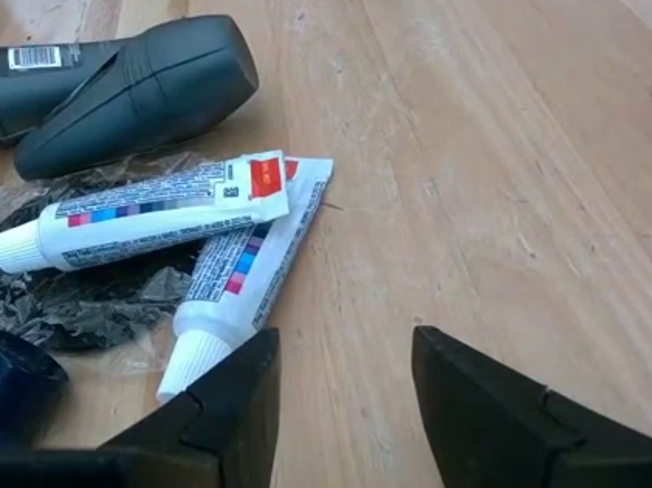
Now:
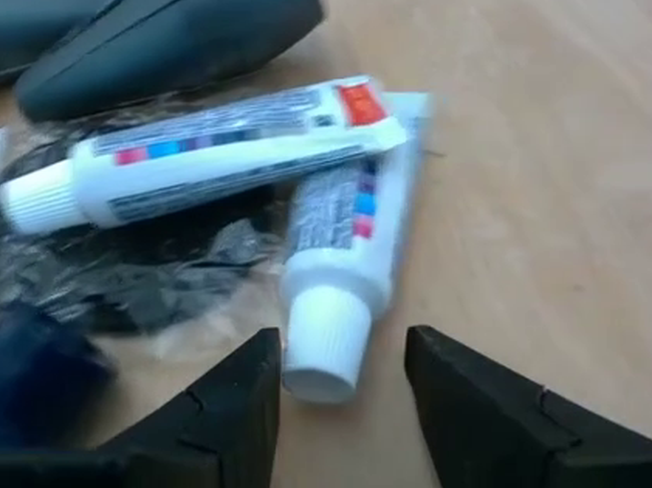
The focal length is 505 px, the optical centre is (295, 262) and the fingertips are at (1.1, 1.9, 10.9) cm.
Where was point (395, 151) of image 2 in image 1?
[280, 218]
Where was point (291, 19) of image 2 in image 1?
[223, 97]
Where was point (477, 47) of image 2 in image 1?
[384, 108]
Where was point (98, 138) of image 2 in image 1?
[61, 203]
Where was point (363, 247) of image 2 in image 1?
[229, 300]
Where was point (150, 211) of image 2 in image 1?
[95, 261]
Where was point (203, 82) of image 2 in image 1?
[158, 146]
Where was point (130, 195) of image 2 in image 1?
[78, 250]
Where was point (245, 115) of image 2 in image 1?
[171, 187]
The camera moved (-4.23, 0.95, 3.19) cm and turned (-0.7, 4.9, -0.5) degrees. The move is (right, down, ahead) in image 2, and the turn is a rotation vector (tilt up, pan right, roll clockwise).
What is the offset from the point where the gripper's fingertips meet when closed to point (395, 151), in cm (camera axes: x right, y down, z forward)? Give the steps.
Same point in image 1: (280, 218)
Lens distortion: small
Corrected for the turn = (280, 218) rotated by (0.7, -4.9, 0.5) degrees = (237, 211)
Disparity in x = 237 - 395 = -158 px
Pixels from centre = 237 - 295 = -58 px
Depth = (focal length * move right - pixels from centre * move ahead) / disparity = (505 * (-4.23) - (-58) * 3.19) / (-158) = (-2136.15 - (-185.02)) / (-158) = -1951.13 / (-158) = 12.3 cm
Right of the camera = (x - centre x) * depth / focal length = (395 - 295) * 12.3 / 505 = 2.4 cm
Down from the camera = (y - centre y) * depth / focal length = (151 - 262) * 12.3 / 505 = -2.7 cm
Offset = (right, down, depth) - fingertips = (2.4, -2.7, 12.3) - (1.1, 1.9, 10.9) = (1.3, -4.6, 1.4) cm
Between the fingers? no
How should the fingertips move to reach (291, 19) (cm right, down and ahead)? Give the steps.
Same point in image 1: (223, 97)
Lens distortion: small
Corrected for the turn = (223, 97) rotated by (0.7, -4.9, 0.5) degrees = (179, 87)
Disparity in x = 179 - 291 = -112 px
Pixels from centre = 179 - 295 = -116 px
Depth = (focal length * move right - pixels from centre * move ahead) / disparity = (505 * (-4.23) - (-116) * 3.19) / (-112) = (-2136.15 - (-370.04)) / (-112) = -1766.11 / (-112) = 15.8 cm
Right of the camera = (x - centre x) * depth / focal length = (291 - 295) * 15.8 / 505 = -0.1 cm
Down from the camera = (y - centre y) * depth / focal length = (19 - 262) * 15.8 / 505 = -7.6 cm
Offset = (right, down, depth) - fingertips = (-0.1, -7.6, 15.8) - (1.1, 1.9, 10.9) = (-1.2, -9.5, 4.9) cm
Between the fingers? no
